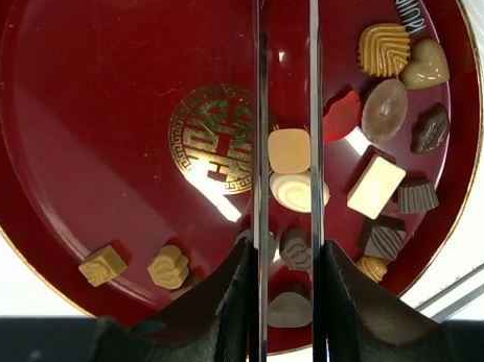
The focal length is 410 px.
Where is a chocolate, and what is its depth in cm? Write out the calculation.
Pixel: (432, 129)
Edge pixels: (420, 153), (443, 106)
Apparent size = √((443 - 420)² + (153 - 106)²) = 52 px
True size ≈ 3.0 cm
Depth = focal length × true size / apparent size = 410 × 3.0 / 52 = 23.7 cm
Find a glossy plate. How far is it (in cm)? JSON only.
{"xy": [109, 57], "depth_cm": 24.1}
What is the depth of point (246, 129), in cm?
25.4
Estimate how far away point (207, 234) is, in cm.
28.1
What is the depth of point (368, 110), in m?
0.233
